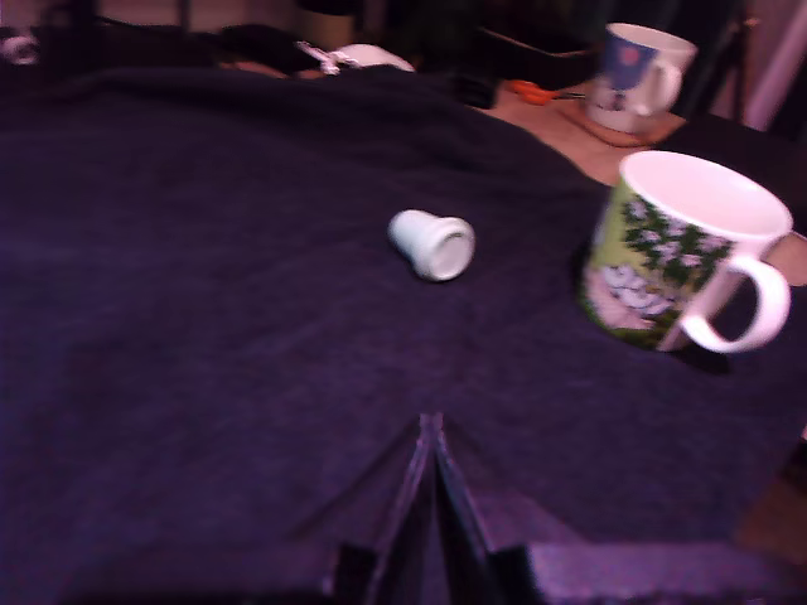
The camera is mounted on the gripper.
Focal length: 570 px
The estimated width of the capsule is 4.7 centimeters.
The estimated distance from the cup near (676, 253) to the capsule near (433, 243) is 11.7 centimeters.
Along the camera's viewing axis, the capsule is 30.0 centimeters out.
